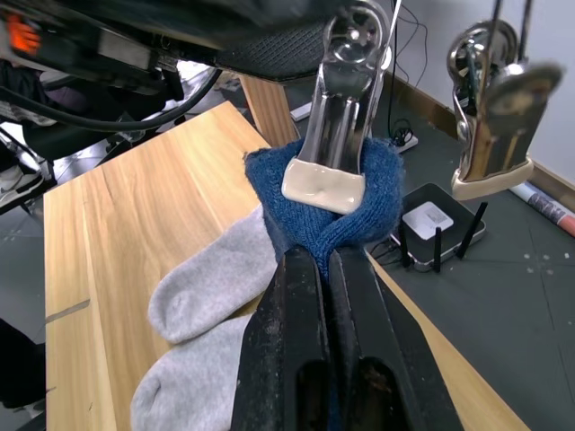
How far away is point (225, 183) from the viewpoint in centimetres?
43.6

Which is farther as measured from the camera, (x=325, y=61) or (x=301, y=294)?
(x=325, y=61)

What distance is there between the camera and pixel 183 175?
46.8cm

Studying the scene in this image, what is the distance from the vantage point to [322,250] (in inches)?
3.55

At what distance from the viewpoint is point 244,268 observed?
0.34m

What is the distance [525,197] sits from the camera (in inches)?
41.79

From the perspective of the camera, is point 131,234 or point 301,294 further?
point 131,234

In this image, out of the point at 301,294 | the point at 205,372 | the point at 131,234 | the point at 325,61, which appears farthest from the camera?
the point at 131,234

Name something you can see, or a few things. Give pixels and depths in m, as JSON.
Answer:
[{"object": "silver clip", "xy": [338, 135], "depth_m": 0.098}]

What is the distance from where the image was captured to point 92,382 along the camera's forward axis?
303 mm

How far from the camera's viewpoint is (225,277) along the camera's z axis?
13.09 inches

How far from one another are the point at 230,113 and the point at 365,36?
487 millimetres

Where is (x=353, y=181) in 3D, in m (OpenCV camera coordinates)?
(0.018, -0.009, 0.098)

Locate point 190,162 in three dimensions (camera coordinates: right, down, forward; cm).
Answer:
(-13.5, -7.1, 48.5)

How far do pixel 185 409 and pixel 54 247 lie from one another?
28.8 cm

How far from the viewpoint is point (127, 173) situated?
0.50 metres

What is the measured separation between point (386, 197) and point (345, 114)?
2.6 centimetres

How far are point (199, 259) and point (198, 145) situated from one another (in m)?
0.22
